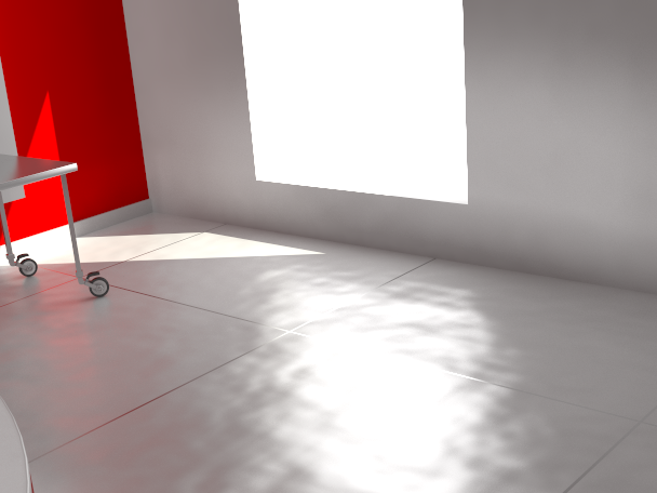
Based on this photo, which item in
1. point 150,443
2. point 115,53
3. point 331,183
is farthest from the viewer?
point 115,53

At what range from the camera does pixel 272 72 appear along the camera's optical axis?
5527 mm

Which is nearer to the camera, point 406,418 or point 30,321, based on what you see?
point 406,418

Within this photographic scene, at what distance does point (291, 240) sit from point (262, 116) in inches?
29.4

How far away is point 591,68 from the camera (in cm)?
410

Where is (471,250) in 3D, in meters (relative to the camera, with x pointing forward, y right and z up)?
(4.72, 0.69, -0.02)

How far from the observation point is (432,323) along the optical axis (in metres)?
4.05

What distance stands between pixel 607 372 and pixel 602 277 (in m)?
0.91

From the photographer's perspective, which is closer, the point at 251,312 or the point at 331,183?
the point at 251,312

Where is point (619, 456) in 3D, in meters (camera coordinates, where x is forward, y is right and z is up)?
(2.94, 0.87, -0.63)

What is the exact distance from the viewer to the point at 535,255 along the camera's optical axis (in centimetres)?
451

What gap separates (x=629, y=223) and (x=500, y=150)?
0.66 metres

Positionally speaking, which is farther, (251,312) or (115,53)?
(115,53)

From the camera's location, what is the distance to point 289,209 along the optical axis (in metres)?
5.43

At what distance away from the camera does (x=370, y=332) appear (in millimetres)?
4003

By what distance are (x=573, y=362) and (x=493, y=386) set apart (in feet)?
1.15

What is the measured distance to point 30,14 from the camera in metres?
5.37

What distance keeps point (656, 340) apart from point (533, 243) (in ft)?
2.93

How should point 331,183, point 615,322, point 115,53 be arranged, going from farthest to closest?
point 115,53
point 331,183
point 615,322

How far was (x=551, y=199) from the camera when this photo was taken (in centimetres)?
438

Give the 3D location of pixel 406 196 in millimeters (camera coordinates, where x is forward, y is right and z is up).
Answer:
(4908, 392, 252)

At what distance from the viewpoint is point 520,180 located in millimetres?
4450

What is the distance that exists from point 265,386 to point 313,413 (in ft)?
1.00
